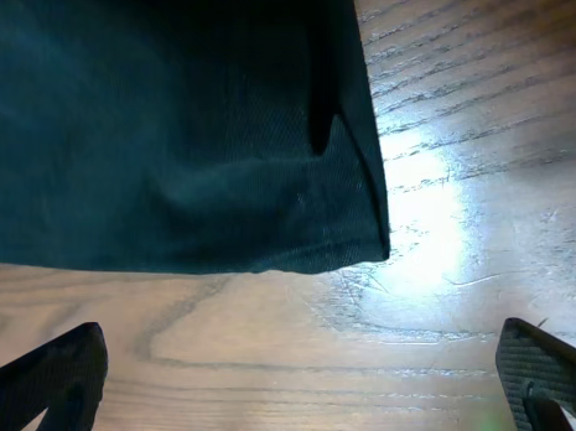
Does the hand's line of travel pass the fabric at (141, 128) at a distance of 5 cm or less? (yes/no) no
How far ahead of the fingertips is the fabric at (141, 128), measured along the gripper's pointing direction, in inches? 2.7 in more.
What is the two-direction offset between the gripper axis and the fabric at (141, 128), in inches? It's 2.2 in to the left and 1.5 in up in the gripper's frame.
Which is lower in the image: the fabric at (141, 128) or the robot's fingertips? The robot's fingertips are lower in the image.
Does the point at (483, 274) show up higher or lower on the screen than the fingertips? In the shot, the point at (483, 274) appears higher than the fingertips.
